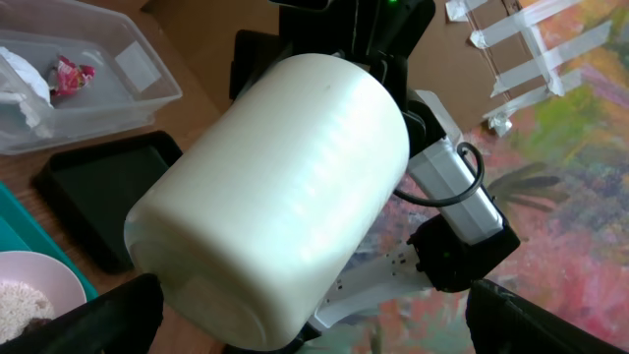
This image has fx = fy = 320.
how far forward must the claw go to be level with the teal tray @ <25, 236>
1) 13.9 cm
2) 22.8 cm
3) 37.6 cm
2) 22.8 cm
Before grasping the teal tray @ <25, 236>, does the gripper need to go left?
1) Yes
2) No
1) Yes
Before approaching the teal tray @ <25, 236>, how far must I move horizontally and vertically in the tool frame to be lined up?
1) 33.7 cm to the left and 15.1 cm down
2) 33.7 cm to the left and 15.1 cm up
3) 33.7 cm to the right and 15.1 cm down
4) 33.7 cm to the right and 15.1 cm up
1) 33.7 cm to the left and 15.1 cm down
